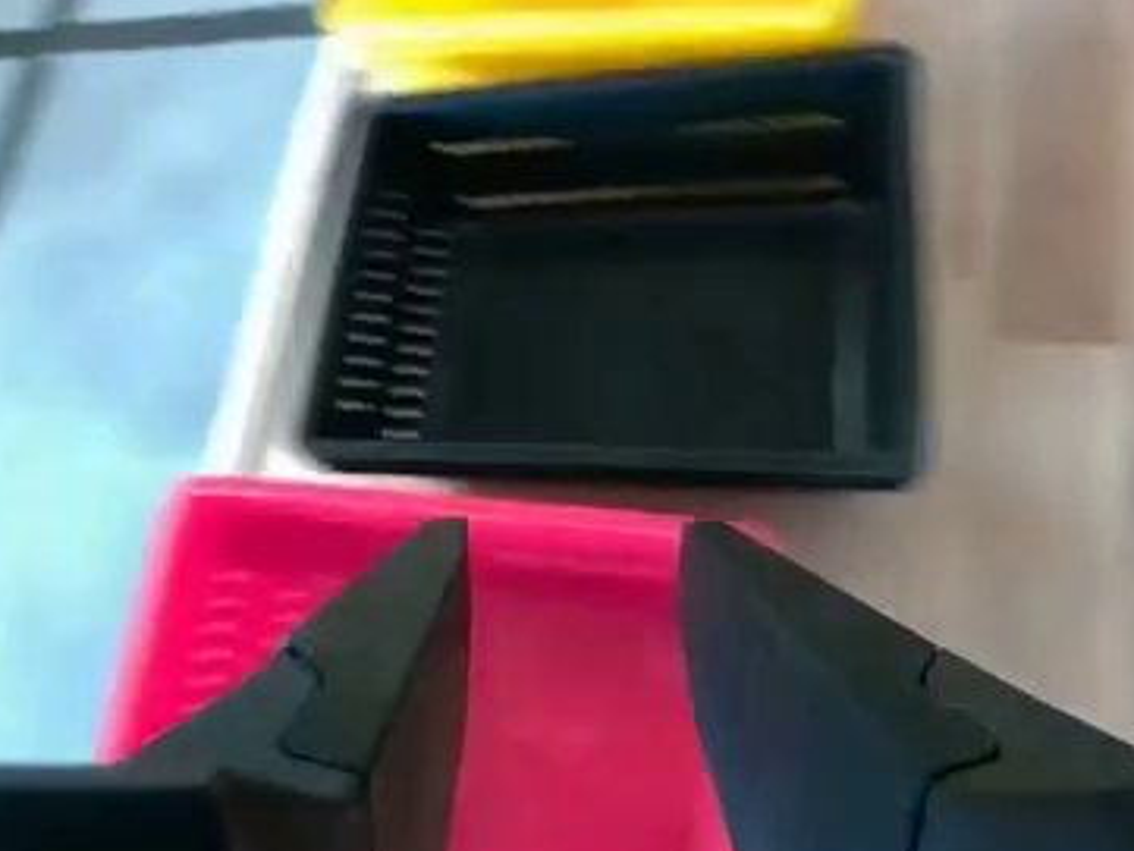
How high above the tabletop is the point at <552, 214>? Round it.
Its height is 2 cm.

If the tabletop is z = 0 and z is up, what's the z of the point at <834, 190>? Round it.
It's 2 cm up.

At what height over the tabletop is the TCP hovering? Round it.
The tips are 23 cm up.

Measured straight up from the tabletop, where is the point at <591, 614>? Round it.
Its height is 3 cm.

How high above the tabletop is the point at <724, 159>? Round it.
It's 5 cm up.

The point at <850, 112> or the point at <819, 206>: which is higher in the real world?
The point at <850, 112> is higher.

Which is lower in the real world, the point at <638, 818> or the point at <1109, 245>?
The point at <1109, 245> is lower.

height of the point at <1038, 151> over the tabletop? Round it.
Its height is 0 cm.

